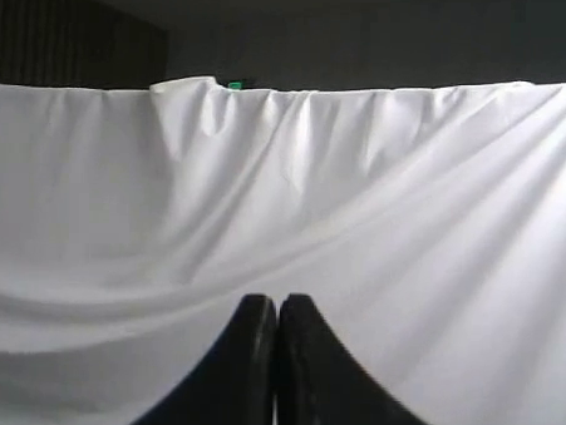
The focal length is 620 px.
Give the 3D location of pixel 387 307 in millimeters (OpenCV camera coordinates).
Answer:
(191, 175, 1143)

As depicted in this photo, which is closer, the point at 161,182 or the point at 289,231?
the point at 289,231

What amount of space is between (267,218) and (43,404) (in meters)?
0.676

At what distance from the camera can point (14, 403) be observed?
56.24 inches

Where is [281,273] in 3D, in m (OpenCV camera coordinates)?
(-0.003, 0.122, 1.225)

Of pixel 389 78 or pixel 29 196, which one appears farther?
pixel 389 78

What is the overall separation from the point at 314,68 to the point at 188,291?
10.824ft

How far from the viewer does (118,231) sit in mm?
1388

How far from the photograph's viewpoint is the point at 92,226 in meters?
1.422

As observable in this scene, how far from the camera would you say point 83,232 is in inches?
56.28

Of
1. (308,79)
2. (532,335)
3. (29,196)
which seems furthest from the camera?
(308,79)

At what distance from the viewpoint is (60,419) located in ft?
4.556

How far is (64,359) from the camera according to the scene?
4.528 ft

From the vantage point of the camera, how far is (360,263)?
1168 mm

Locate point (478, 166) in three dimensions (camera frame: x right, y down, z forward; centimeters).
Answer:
(35.0, -8.3, 111.5)

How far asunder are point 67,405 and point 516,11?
3440 millimetres

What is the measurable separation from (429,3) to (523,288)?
3.358m

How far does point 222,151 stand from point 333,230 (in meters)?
0.298

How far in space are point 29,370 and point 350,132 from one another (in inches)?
35.50

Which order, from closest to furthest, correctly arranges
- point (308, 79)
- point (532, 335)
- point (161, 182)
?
point (532, 335) < point (161, 182) < point (308, 79)

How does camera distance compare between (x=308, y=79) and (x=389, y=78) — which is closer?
(x=389, y=78)

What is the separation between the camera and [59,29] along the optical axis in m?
4.263

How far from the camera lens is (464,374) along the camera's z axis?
3.544 ft
